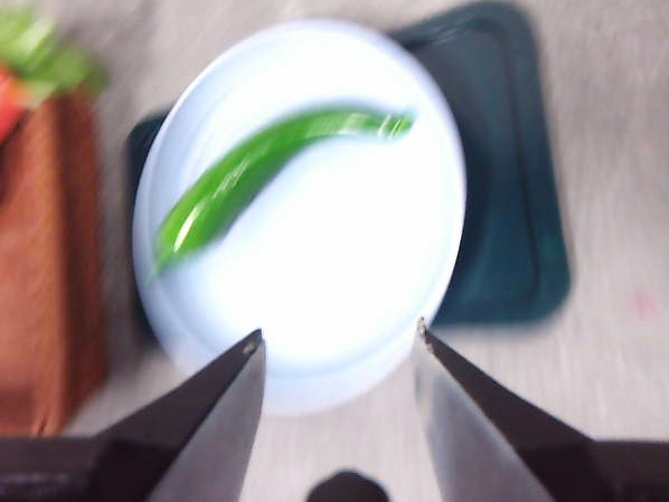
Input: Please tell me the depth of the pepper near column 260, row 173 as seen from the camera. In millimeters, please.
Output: about 276 millimeters
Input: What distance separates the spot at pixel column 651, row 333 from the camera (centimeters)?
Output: about 20.9 centimeters
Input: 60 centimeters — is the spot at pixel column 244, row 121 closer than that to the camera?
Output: yes
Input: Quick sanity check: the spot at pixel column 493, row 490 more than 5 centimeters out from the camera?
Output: yes
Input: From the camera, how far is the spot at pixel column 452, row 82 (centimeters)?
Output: about 24.9 centimeters
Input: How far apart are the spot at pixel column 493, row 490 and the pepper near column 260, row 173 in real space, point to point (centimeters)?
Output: about 21.9 centimeters
